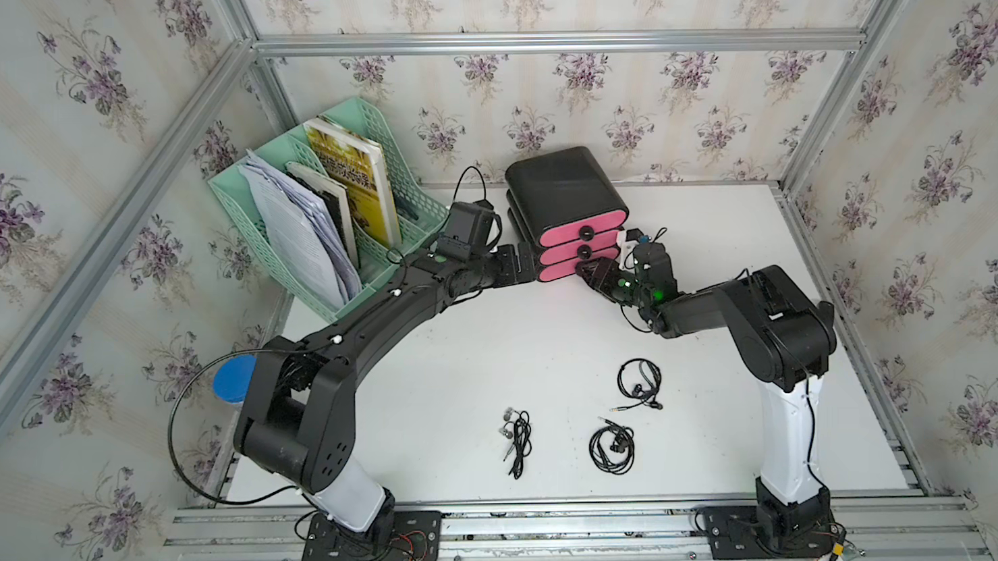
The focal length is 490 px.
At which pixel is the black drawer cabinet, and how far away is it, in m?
(546, 189), 0.998 m
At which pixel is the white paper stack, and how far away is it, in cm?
(291, 217), 85.1 cm
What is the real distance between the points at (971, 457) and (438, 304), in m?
0.862
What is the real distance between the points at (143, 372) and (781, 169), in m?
1.356
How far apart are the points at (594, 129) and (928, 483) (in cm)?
91.6
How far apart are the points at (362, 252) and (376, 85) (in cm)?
36.2
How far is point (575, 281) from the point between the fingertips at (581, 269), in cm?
3.2
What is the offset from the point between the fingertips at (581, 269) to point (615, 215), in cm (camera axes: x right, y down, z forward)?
5.9, -10.9, -7.7
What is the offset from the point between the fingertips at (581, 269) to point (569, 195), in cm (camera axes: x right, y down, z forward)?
-2.8, -15.1, -3.9
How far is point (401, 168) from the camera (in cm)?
108.5
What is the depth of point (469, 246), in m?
0.682
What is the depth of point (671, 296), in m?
0.858
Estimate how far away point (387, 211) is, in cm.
101.2
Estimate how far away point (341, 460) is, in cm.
47.9
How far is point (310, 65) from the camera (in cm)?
101.6
